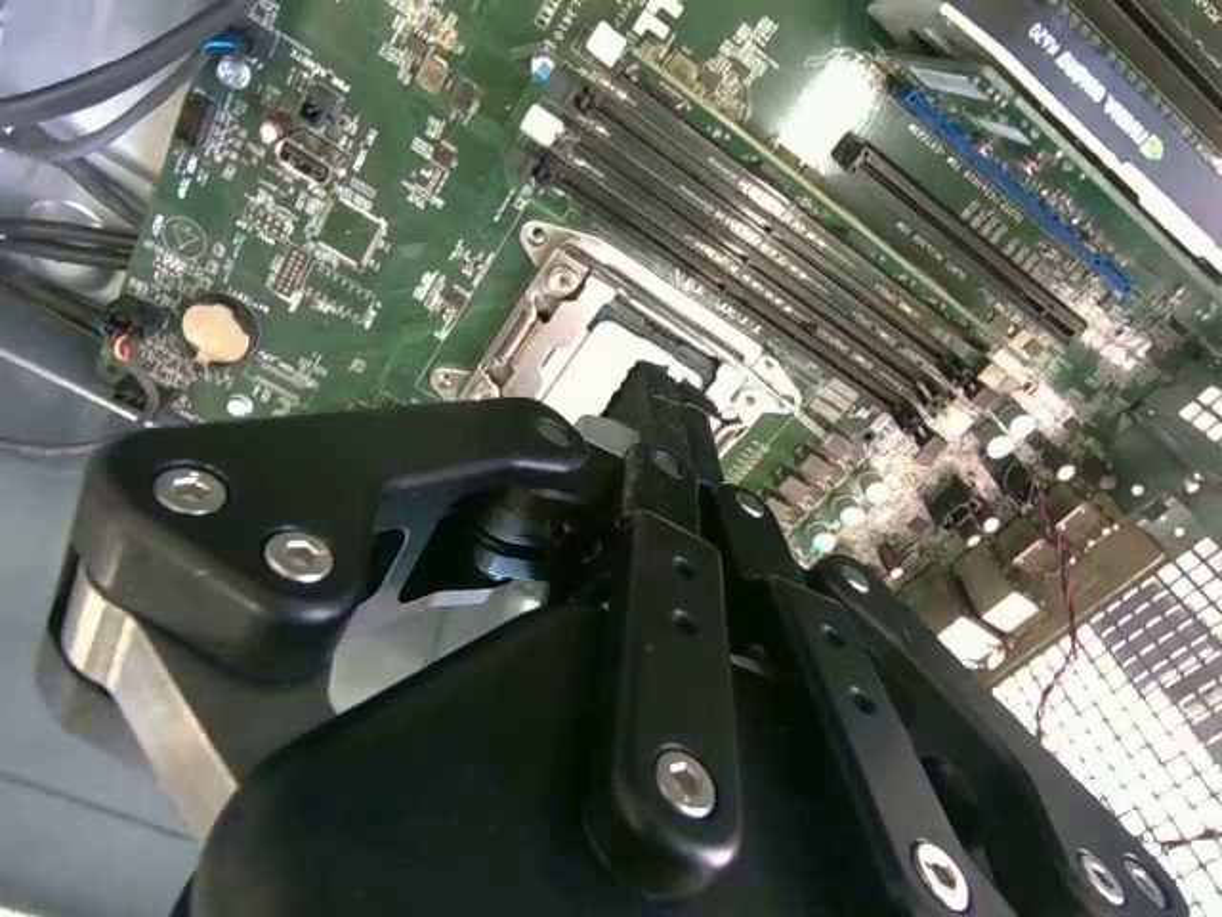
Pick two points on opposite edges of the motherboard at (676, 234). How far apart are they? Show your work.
True size ≈ 30.6 cm
Opposite edges: (179, 121), (1207, 356)
Size in the image = √((1207 - 179)² + (356 - 121)²) = 1055 px
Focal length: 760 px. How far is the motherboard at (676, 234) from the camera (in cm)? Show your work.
Depth = focal length · true size / size in the image = 760 · 30.6 / 1055 = 22.0 cm
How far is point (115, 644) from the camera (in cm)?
7.0
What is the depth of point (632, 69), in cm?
19.1
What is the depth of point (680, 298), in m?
0.224
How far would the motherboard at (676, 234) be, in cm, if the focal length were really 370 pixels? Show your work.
Depth = focal length · true size / size in the image = 370 · 30.6 / 1055 = 10.7 cm
